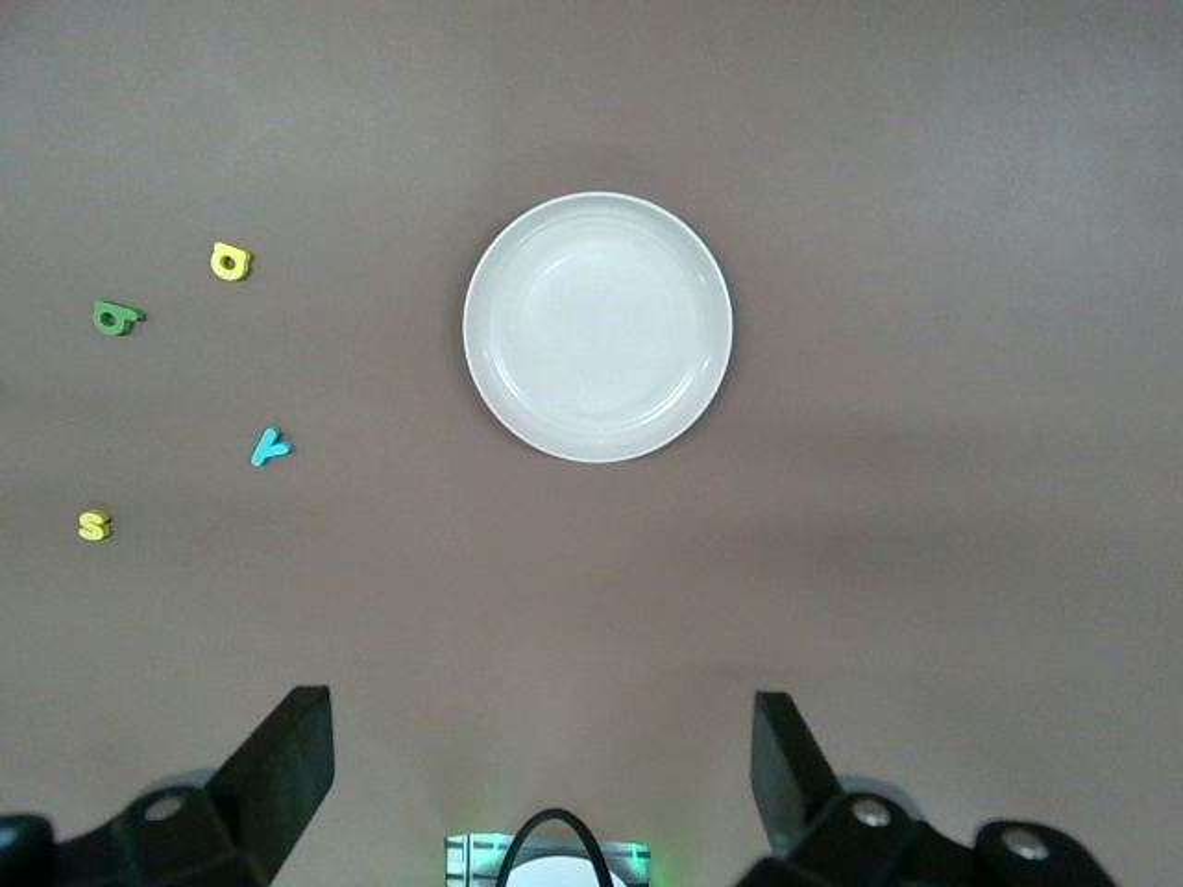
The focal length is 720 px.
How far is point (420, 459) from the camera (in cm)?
57.7
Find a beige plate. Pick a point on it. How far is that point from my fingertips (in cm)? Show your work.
Where the fingertips would meet: pixel (548, 706), depth ≈ 16.4 cm
Beige plate: pixel (596, 328), depth ≈ 54.4 cm
Ahead = object depth - fingertip depth = 54.4 - 16.4 = 38.0 cm
Right of the fingertips ≈ 1.1 cm
Down from the fingertips ≈ -15.0 cm
Distance = √(ahead² + right² + down²) = √(38.0² + 1.1² + (-15.0)²) = 40.9 cm
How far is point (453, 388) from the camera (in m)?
0.562
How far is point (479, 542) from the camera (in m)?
0.596
